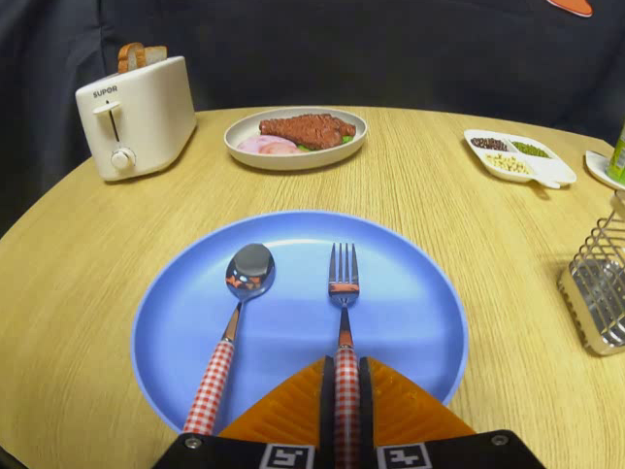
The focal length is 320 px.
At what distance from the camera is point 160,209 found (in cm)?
32.5

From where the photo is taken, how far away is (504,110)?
589mm

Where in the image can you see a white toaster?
(136,118)

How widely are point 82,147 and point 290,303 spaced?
854mm

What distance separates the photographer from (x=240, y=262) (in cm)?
23.0

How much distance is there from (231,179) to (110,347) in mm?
253

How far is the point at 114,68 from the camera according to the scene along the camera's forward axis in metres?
0.635

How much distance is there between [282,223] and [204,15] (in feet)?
2.306

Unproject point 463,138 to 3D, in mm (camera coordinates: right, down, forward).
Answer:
(237, -177, 444)

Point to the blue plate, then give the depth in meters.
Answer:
(408,308), 0.198 meters

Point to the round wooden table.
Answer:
(58,308)

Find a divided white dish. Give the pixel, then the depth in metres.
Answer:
[519,155], 0.355 metres

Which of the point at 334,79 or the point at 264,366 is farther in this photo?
the point at 334,79

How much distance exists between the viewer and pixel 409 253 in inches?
8.49

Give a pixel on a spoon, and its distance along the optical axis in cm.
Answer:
(233, 318), 18.9 cm

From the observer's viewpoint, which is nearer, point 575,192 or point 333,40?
point 575,192

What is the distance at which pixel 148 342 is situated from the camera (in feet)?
0.558

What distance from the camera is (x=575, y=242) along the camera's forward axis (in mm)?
240

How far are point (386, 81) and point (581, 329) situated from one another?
648 millimetres

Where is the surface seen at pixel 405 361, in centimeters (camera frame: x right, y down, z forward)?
(5.3, 8.6, 16.8)

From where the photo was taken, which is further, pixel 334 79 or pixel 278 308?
pixel 334 79

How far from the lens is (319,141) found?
396 mm

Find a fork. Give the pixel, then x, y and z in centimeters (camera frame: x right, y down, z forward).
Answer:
[344,288], at (2.0, 4.1, 20.7)
